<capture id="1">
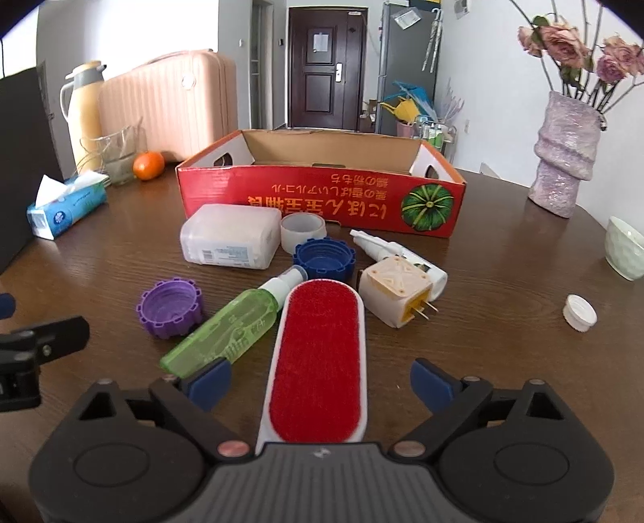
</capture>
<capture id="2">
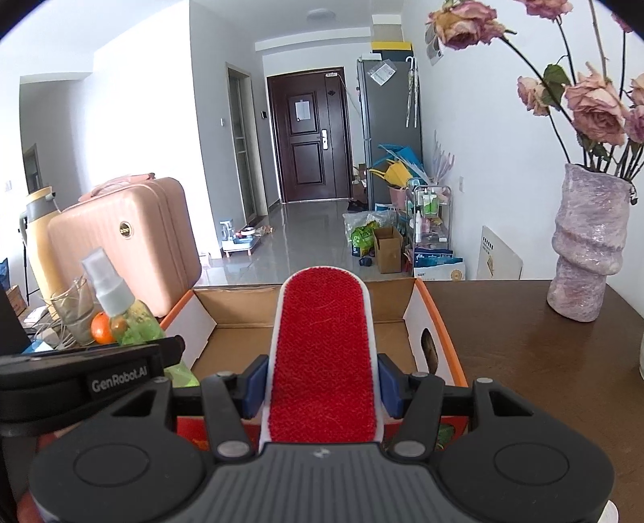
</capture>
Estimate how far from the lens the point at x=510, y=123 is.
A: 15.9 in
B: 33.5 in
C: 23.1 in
B
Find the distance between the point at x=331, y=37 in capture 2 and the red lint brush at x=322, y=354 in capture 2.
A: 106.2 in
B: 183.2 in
B
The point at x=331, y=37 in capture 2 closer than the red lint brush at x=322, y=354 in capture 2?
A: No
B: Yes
A
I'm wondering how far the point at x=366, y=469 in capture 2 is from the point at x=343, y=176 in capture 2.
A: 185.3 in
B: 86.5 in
A
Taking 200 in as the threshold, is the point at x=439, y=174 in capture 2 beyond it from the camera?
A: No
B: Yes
A
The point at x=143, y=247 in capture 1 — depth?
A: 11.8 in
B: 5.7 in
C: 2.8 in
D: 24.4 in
A
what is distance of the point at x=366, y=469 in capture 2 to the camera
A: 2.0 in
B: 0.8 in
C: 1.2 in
A
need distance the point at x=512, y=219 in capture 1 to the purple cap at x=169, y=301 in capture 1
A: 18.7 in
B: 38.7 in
A
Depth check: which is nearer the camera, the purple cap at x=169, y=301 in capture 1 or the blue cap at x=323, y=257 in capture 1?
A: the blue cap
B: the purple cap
B
